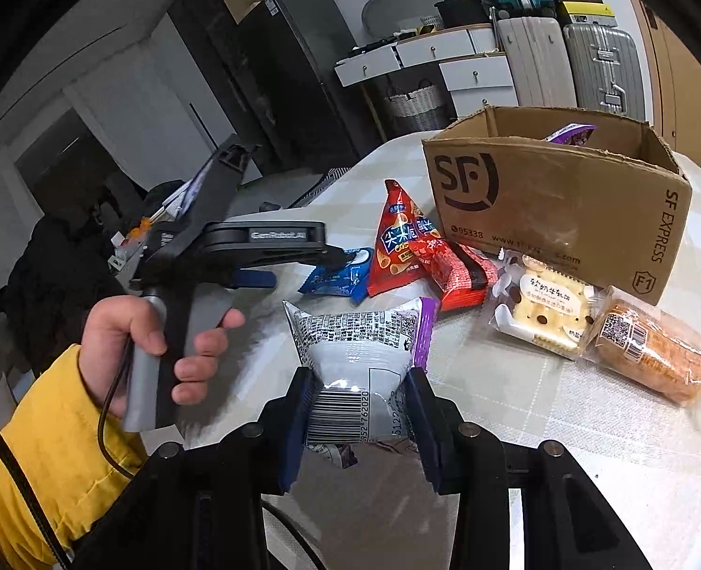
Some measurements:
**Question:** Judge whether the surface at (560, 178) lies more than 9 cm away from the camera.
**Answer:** Yes.

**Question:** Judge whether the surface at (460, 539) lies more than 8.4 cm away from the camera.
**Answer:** No.

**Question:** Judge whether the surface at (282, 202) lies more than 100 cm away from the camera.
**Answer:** Yes.

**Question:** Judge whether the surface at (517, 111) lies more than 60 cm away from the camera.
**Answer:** No.

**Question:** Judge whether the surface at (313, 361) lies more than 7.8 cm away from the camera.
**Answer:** Yes.

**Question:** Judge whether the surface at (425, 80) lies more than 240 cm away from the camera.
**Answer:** No.

